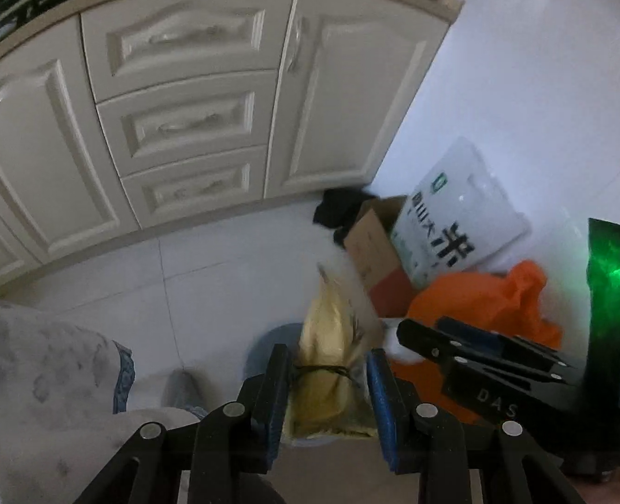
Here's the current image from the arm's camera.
If you measured straight from point (121, 78) to point (153, 266) with a ruler, what would you get? No need to be exact. Tell me briefly.
=> About 58 centimetres, straight-line.
Measure how far point (262, 463) and point (287, 125) are from each other. No need to be exact. Tell me briefly.
=> Roughly 74 centimetres.
I'm wondering how far point (484, 392) is from point (138, 274). No need to be exact. Tell me briefly.
=> Somewhere around 93 centimetres.
Which is more close to camera, point (484, 392) or point (296, 171)? Tell me briefly.
=> Closer: point (484, 392)
Depth of point (138, 274) from the viewer? No need to be exact. Tell me briefly.
=> 80 centimetres or so.
I'd like to know which is nearer the camera: point (121, 78) or point (287, 125). Tell me briefly.
=> Point (121, 78), I think.
